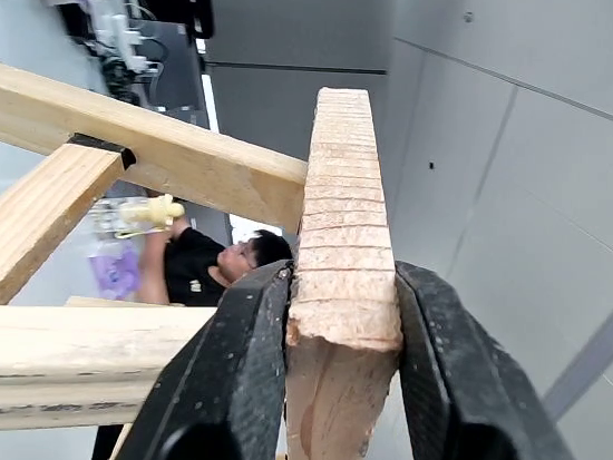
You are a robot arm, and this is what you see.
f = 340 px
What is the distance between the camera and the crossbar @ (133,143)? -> 16.0 centimeters
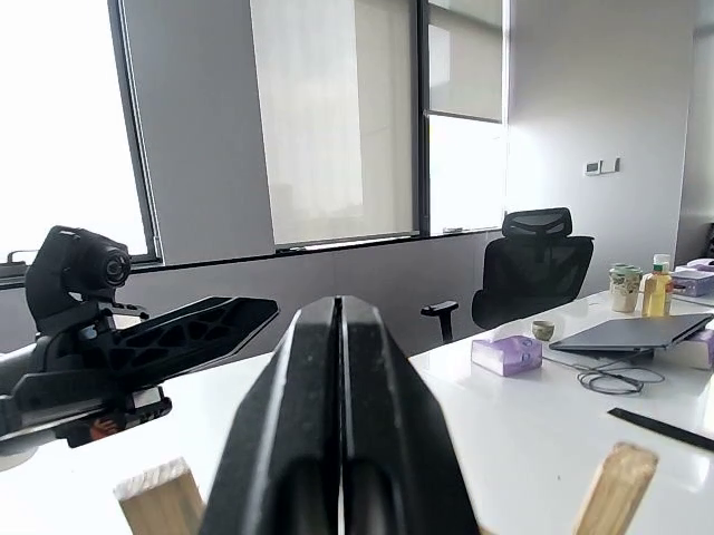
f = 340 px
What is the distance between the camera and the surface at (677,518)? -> 37.9 centimeters
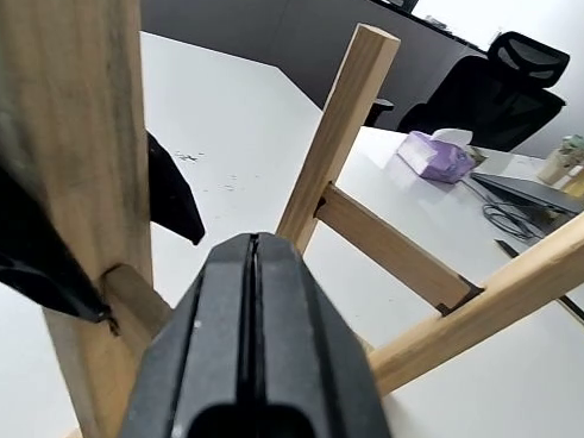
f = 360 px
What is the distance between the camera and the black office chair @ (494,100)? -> 169.2 centimeters
